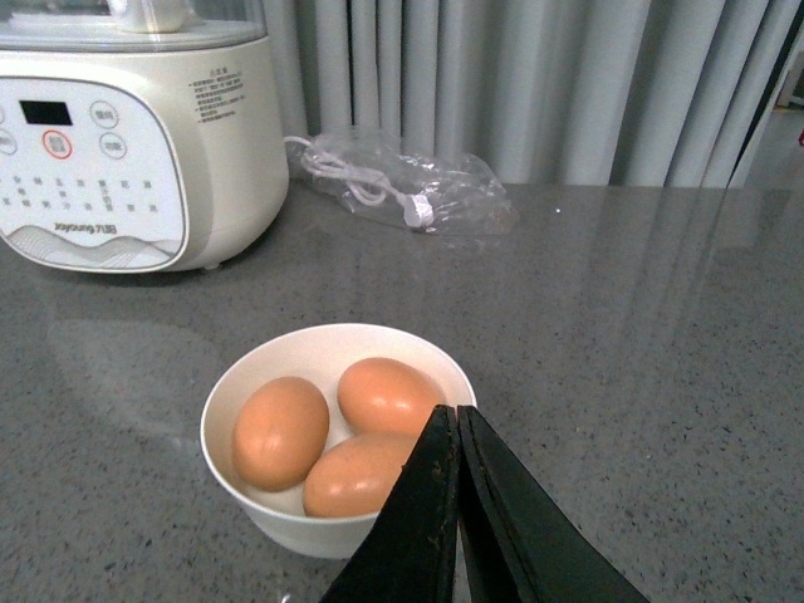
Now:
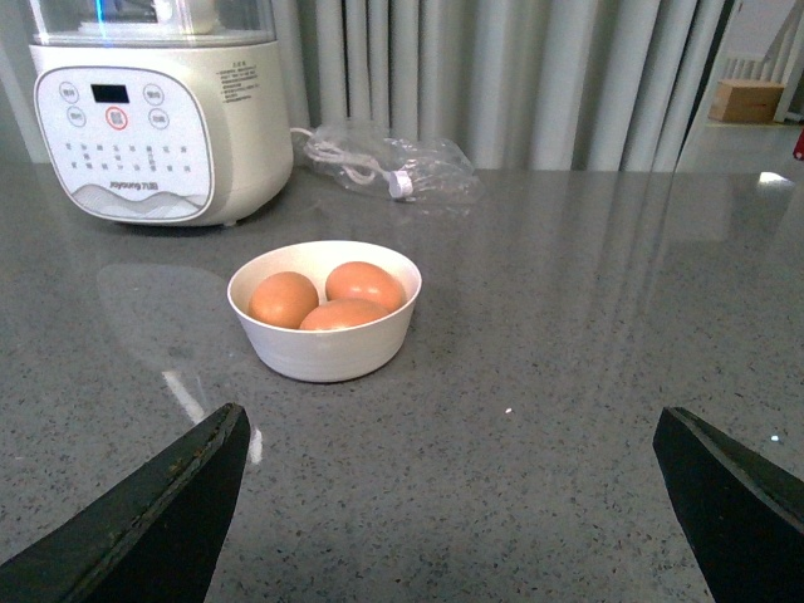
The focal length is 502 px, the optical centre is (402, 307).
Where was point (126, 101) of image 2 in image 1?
[68, 122]
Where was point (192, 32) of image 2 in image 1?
[156, 28]
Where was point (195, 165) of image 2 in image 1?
[163, 203]
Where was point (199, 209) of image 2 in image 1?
[170, 257]
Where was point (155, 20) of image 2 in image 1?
[106, 12]
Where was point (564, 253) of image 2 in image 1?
[629, 310]
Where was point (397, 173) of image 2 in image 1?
[415, 199]
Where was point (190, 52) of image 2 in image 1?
[153, 57]
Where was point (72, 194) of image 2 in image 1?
[7, 236]
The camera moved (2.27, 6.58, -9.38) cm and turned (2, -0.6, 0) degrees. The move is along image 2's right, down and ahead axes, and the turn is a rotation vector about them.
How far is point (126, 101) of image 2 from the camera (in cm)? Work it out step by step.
Same point in image 1: (68, 122)
Lens distortion: small
With the camera's turn undone = (68, 122) rotated by (-2, 0.6, 0) degrees = (79, 143)
Disparity in x = 79 - 126 = -47 px
Pixels from centre = 79 - 402 = -323 px
Depth = (focal length * move right - pixels from centre * move ahead) / disparity = (502 * 2.27 - (-323) * (-9.38)) / (-47) = (1139.54 - 3029.74) / (-47) = -1890.2 / (-47) = 40.2 cm
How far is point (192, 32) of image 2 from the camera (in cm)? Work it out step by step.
Same point in image 1: (156, 28)
Lens distortion: small
With the camera's turn undone = (156, 28) rotated by (-2, 0.6, 0) degrees = (167, 52)
Disparity in x = 167 - 192 = -25 px
Pixels from centre = 167 - 402 = -235 px
Depth = (focal length * move right - pixels from centre * move ahead) / disparity = (502 * 2.27 - (-235) * (-9.38)) / (-25) = (1139.54 - 2204.3) / (-25) = -1064.76 / (-25) = 42.6 cm
